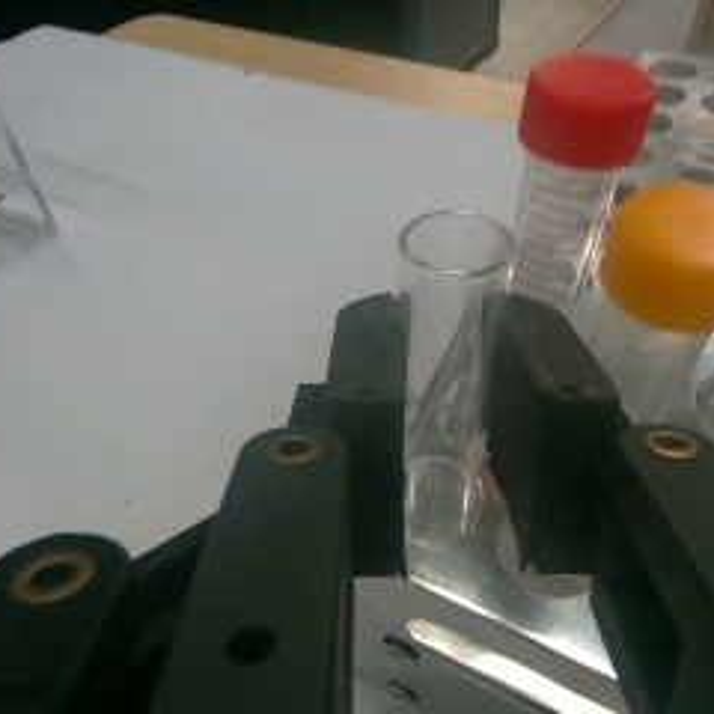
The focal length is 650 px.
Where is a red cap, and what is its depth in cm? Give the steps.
Location: (590, 90)
Edges: (524, 98), (647, 121)
Apparent size = sqrt((647 - 524)^2 + (121 - 98)^2) = 125 px
Physical size: about 2.0 cm
Distance from the camera = focal length * physical size / apparent size = 650 * 2.0 / 125 = 10.4 cm
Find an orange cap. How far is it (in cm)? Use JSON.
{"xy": [688, 239], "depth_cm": 8.4}
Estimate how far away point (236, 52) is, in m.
0.500
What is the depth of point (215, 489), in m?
0.208
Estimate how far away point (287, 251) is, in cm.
29.3
